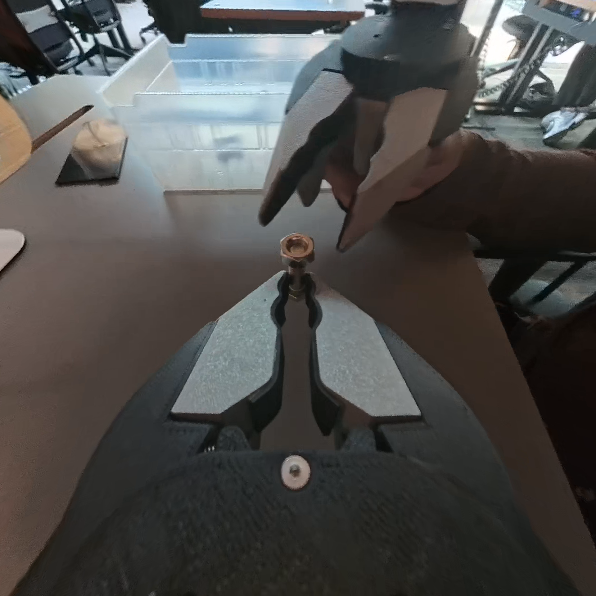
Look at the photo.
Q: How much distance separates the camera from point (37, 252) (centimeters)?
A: 25.4 cm
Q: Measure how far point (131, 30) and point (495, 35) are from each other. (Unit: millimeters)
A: 4599 mm
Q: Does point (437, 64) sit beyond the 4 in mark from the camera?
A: yes
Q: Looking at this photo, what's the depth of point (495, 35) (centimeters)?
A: 273.8 cm
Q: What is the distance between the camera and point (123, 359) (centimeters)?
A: 19.2 cm
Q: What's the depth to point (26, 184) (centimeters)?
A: 31.8 cm
